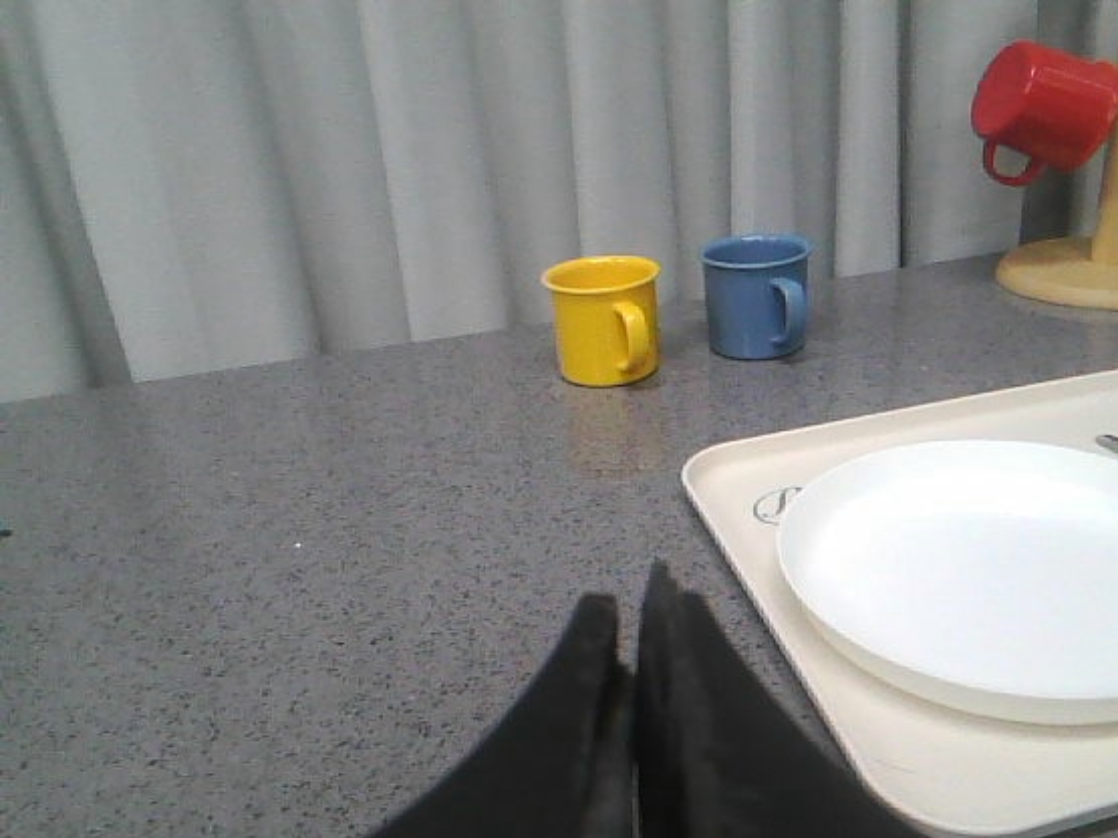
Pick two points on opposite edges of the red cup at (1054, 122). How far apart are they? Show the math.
Actual span ≈ 9.2 cm
Edges: (973, 100), (1107, 137)
Apparent span = √((1107 - 973)² + (137 - 100)²) = 139 px
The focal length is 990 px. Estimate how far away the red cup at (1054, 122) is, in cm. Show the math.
Distance from the camera = focal length × actual span / apparent span = 990 × 9.2 / 139 = 65.5 cm
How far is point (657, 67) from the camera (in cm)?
72.0
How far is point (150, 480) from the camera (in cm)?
56.8
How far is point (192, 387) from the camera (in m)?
0.704
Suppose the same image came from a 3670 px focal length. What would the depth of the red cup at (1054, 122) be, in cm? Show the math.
Distance from the camera = focal length × actual span / apparent span = 3670 × 9.2 / 139 = 242.9 cm
